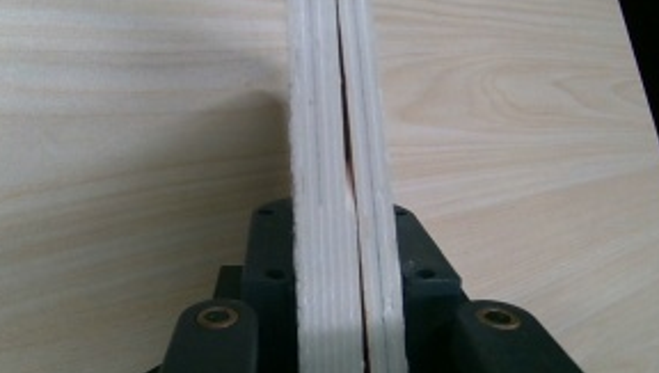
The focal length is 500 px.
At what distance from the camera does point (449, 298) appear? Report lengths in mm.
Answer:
81mm
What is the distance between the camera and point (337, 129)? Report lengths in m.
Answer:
0.083m
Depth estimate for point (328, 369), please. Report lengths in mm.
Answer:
70mm
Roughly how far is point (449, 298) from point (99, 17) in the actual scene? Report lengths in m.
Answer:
0.154m
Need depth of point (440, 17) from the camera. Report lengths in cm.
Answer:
29.0cm
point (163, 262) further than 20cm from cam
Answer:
No
